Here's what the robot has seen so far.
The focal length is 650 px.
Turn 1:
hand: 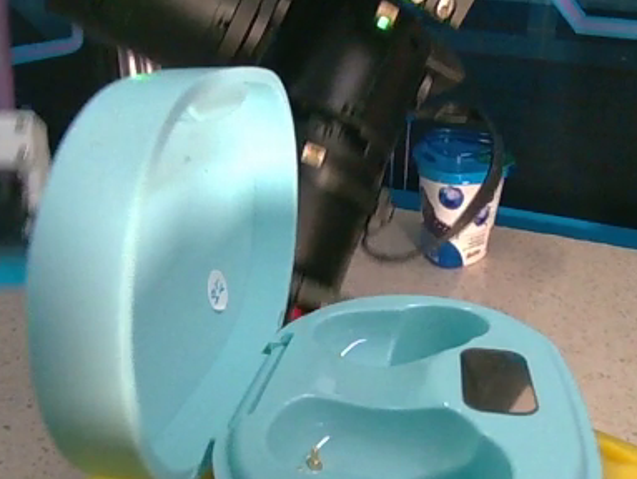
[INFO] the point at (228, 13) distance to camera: 20.9cm
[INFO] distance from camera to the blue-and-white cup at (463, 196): 54.9cm
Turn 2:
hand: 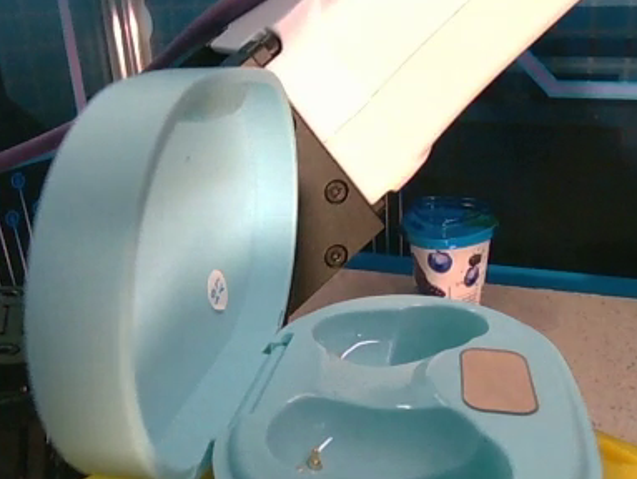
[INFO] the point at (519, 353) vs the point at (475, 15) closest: the point at (519, 353)
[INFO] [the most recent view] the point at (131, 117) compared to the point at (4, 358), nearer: the point at (131, 117)
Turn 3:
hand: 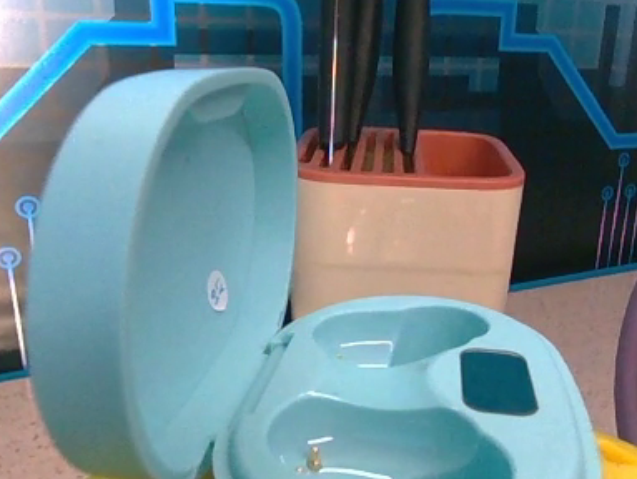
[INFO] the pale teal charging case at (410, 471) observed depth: 6.8cm
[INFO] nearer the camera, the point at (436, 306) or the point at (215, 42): the point at (436, 306)
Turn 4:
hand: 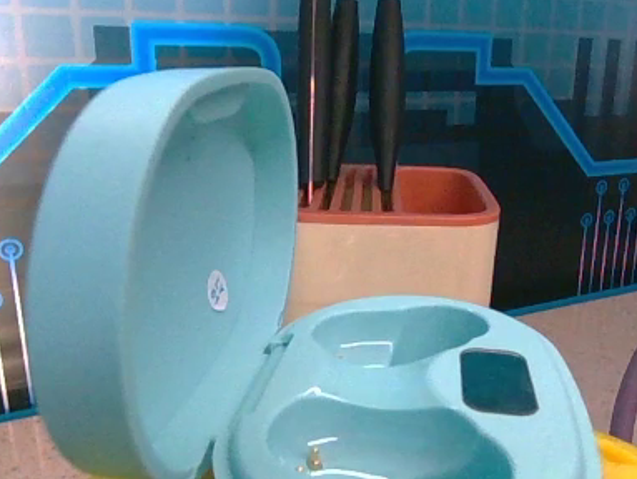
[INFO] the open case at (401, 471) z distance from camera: 6.8cm
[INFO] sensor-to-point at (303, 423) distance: 7.1cm
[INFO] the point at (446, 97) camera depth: 62.6cm
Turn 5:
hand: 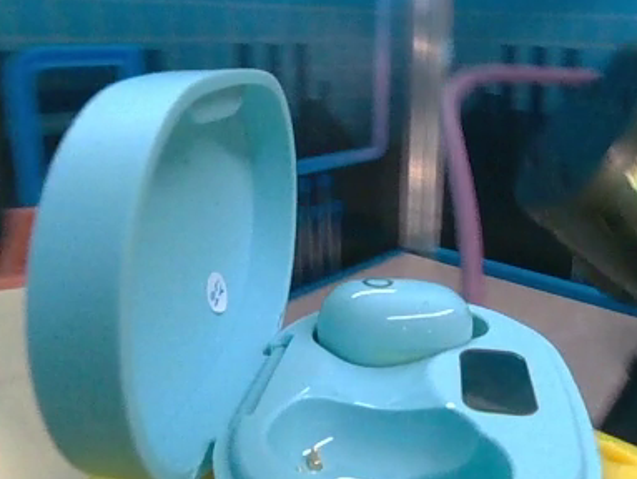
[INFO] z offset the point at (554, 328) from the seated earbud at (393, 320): 61.5cm
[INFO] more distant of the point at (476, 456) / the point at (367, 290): the point at (367, 290)
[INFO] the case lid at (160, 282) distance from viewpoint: 7.0cm
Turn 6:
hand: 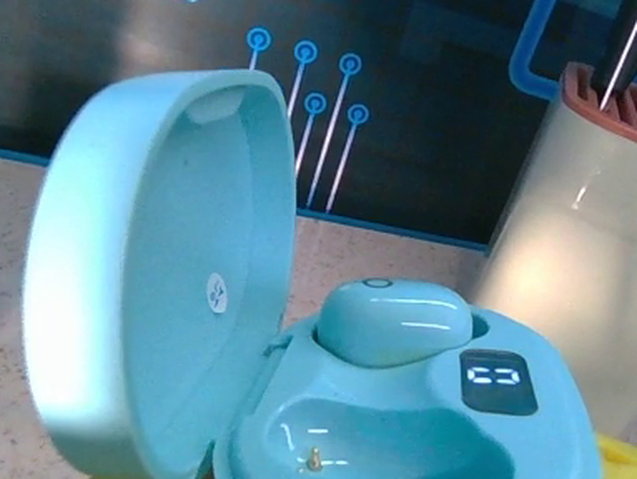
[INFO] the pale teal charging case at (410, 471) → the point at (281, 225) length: 4.6cm
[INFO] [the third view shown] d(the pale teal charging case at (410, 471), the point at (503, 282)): 29.9cm
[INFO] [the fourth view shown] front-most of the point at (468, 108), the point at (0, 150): the point at (0, 150)
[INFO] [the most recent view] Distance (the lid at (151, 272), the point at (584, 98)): 31.7cm
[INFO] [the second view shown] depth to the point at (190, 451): 6.5cm
